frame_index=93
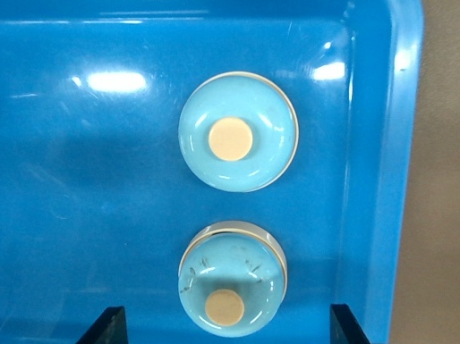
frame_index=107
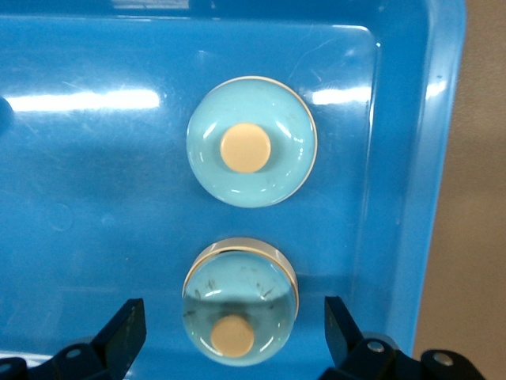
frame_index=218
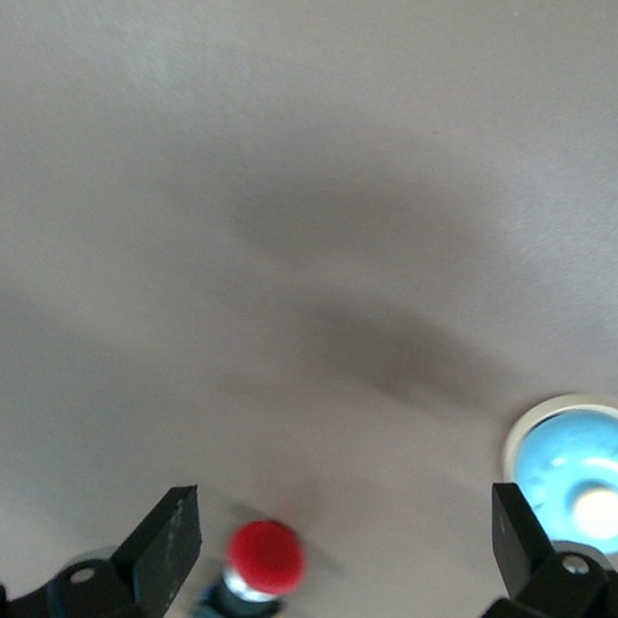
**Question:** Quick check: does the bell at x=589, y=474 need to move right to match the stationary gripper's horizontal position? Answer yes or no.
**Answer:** no

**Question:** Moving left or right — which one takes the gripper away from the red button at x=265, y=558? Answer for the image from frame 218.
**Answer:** right

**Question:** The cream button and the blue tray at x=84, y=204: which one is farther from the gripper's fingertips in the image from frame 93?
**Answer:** the blue tray

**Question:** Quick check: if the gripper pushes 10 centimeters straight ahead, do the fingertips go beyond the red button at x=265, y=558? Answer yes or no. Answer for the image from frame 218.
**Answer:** yes

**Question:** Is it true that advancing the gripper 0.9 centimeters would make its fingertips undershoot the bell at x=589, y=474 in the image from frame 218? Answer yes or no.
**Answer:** yes

